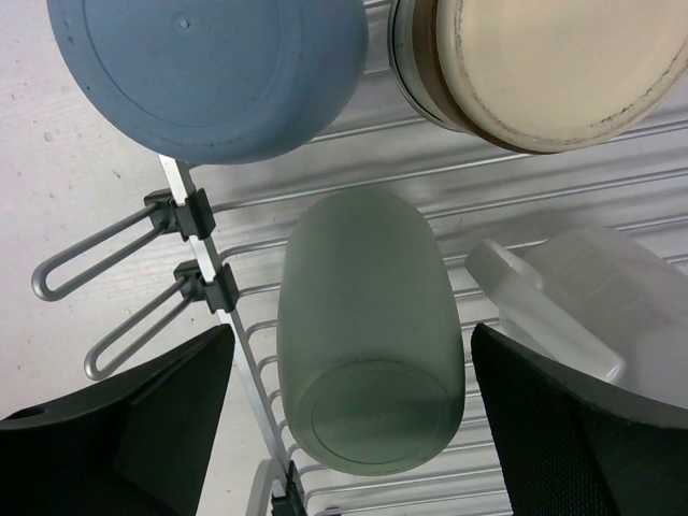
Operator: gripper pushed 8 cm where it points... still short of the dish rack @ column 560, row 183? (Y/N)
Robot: Y
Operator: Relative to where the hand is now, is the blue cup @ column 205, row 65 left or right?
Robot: It's left for the blue cup @ column 205, row 65.
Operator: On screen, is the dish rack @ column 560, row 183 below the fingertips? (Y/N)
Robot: N.
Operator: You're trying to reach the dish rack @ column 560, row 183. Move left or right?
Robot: Looks like right.
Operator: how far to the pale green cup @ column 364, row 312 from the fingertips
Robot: The pale green cup @ column 364, row 312 is 0.026 m away.
